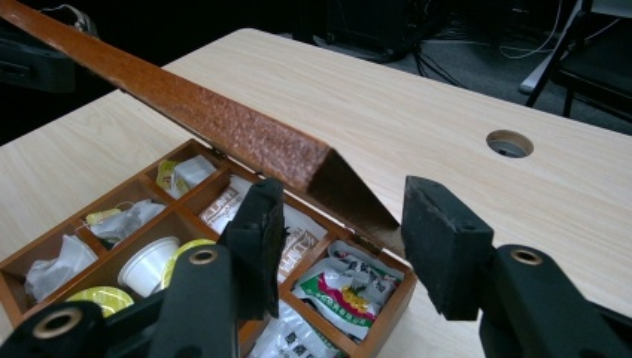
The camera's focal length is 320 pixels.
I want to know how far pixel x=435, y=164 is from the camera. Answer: I'd estimate 35.8 centimetres.
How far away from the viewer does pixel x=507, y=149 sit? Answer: It's 37.6 centimetres away.
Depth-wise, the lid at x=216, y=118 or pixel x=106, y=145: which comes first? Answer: The lid at x=216, y=118.
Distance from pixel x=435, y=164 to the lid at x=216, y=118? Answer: 31.5 centimetres or so.
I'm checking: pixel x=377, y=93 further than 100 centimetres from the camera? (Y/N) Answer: N
